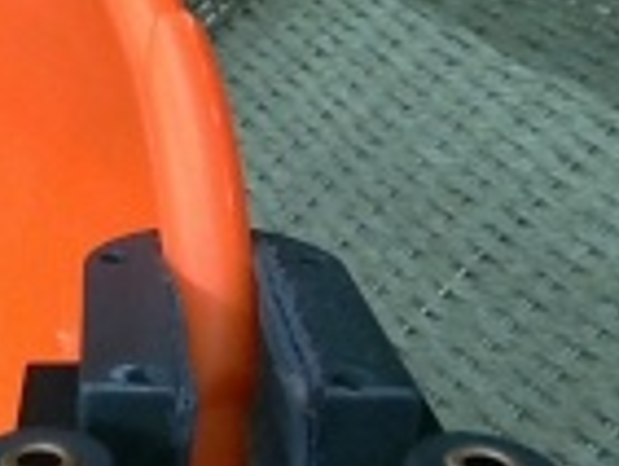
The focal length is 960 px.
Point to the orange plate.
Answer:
[28, 191]

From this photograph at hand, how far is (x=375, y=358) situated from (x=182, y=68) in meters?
0.035

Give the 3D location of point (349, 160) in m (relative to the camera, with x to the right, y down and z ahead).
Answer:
(0.015, -0.032, 0.429)

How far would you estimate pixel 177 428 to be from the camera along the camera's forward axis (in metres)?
0.072

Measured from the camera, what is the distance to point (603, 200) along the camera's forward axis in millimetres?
394

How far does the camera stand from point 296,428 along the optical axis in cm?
7.5

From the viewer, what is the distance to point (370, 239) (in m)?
0.407

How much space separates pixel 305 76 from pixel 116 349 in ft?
1.286

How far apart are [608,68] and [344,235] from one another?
0.127 metres

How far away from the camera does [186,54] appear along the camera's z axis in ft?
0.308

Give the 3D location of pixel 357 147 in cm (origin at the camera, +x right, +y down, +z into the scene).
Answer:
(1.9, -3.7, 43.2)

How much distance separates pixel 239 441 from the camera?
3.45 inches

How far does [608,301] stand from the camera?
37.2 cm

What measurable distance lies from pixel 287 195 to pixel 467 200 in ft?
0.246

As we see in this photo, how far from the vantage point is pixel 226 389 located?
86mm
